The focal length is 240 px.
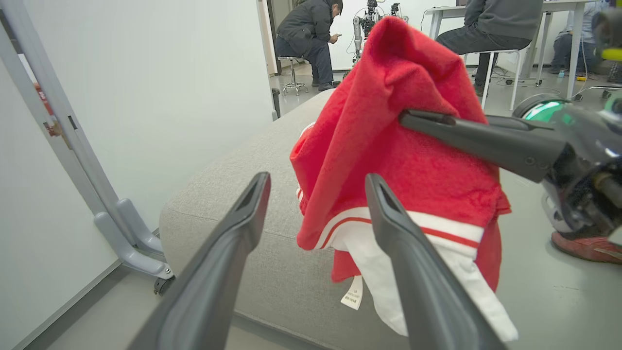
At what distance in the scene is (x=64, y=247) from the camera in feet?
1.878

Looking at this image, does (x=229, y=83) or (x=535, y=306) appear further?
(x=229, y=83)

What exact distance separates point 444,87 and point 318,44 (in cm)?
292.2

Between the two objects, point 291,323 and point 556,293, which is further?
point 556,293

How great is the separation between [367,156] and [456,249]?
0.070m

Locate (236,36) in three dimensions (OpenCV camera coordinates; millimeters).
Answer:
(-349, -609, 1106)

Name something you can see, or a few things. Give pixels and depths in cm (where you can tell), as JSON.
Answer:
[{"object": "white tag", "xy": [351, 293]}, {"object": "clothing", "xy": [388, 146], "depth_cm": 14.7}]

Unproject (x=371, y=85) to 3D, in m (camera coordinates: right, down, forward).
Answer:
(0.030, -0.041, 0.121)

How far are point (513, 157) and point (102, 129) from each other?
86.0cm

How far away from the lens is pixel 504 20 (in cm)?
142.1

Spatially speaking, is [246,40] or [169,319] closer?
[169,319]

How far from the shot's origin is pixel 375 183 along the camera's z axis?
0.099 m

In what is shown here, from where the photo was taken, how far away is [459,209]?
132 millimetres

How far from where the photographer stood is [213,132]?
1029mm

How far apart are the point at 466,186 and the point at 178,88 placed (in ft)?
3.149

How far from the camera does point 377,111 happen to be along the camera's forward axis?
128 mm

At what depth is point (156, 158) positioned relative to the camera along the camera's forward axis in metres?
0.797

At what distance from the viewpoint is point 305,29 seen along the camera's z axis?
8.506 feet
